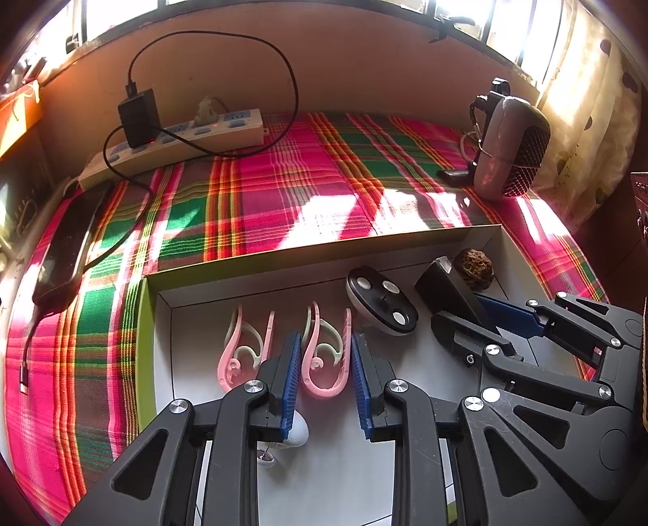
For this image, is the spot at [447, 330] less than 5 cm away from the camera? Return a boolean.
false

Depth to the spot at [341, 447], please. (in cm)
I'd say 10.0 cm.

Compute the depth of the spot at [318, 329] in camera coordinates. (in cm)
It's 11.7 cm away.

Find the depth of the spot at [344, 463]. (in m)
0.095 m from the camera.

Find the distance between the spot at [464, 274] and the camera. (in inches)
Looks like 5.7 in.

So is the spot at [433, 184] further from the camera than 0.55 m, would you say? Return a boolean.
false

